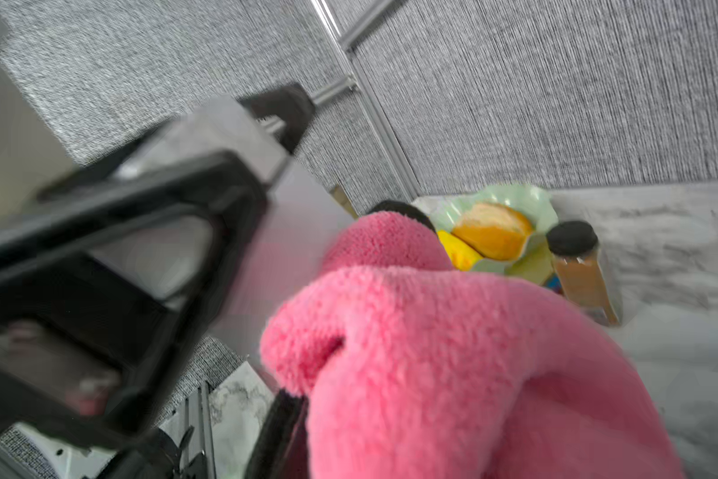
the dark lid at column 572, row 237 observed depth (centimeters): 30.4
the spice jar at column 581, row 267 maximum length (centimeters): 11.6
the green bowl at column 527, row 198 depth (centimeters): 50.6
